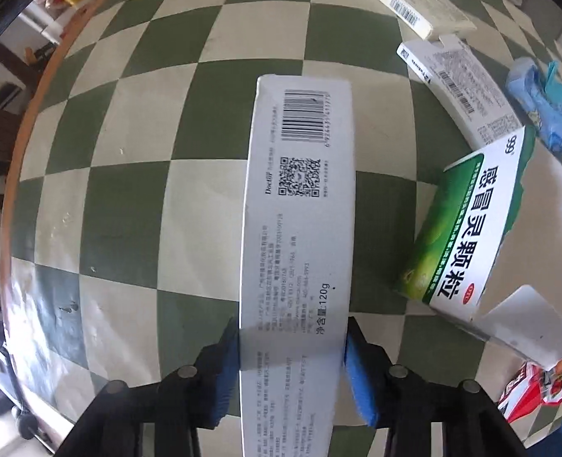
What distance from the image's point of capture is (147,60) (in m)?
0.223

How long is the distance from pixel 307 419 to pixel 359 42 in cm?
32.3

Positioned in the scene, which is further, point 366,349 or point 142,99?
point 142,99

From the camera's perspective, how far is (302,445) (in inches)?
3.84

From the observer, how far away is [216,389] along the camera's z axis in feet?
0.223

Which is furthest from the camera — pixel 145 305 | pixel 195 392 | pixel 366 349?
pixel 145 305

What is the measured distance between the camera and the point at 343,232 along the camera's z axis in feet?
0.353

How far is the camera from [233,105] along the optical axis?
0.685ft

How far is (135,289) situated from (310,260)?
177 millimetres

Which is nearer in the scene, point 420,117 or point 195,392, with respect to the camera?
point 195,392

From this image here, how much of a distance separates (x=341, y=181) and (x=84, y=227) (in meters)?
0.252

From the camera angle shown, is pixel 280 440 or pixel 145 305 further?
pixel 145 305

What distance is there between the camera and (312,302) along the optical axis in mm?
105

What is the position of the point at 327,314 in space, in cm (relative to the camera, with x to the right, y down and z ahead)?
(2.0, 3.7, 10.4)

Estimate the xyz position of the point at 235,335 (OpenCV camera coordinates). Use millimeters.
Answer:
(-20, 47, 106)

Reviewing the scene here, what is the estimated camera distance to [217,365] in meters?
0.079

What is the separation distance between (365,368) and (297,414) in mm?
51

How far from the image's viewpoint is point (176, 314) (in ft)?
0.648

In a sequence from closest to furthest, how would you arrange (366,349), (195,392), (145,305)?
(195,392) < (366,349) < (145,305)

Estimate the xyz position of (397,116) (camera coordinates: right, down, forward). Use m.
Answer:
(0.105, -0.105, 0.203)

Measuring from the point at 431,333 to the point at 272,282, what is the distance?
0.171 m

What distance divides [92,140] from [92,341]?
0.220m

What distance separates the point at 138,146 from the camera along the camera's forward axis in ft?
0.693
